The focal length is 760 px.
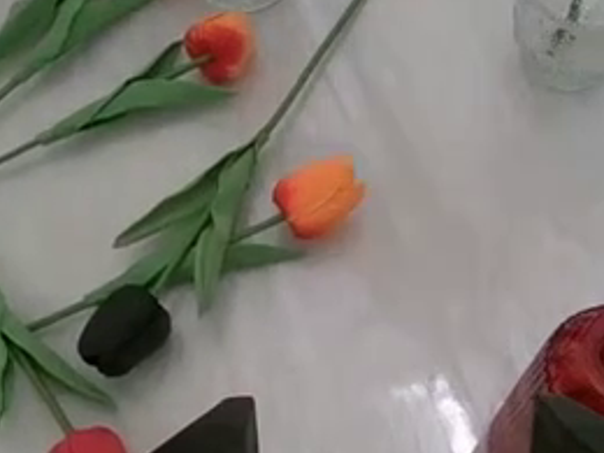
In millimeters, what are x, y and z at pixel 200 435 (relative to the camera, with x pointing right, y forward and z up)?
(-12, 88, -25)

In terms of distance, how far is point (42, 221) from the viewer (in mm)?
415

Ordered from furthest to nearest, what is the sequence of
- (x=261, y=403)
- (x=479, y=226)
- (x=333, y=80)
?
(x=333, y=80), (x=479, y=226), (x=261, y=403)

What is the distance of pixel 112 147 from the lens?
0.437 meters

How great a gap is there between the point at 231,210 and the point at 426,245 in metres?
0.102

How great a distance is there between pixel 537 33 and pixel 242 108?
0.551ft

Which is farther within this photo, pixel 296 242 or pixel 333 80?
pixel 333 80

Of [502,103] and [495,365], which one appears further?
[502,103]

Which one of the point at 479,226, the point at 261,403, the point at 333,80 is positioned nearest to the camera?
the point at 261,403

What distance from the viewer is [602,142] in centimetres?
41.8

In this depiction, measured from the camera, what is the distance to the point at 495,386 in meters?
0.353

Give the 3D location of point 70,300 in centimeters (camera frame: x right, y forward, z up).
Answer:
(-11.8, 39.0, -3.9)

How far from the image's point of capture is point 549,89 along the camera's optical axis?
43.8 centimetres

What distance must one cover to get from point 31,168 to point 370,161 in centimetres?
19.0

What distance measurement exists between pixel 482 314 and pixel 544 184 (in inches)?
3.38

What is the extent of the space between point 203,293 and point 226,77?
0.138 metres

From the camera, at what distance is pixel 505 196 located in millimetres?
405

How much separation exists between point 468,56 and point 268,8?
0.415 ft

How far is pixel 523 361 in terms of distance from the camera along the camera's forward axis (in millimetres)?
358

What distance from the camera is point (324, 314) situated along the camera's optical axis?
1.237ft

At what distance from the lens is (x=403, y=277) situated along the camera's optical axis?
0.385 metres

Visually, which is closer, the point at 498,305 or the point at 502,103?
the point at 498,305

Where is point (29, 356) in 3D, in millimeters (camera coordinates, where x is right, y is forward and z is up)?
(-132, 367, -63)
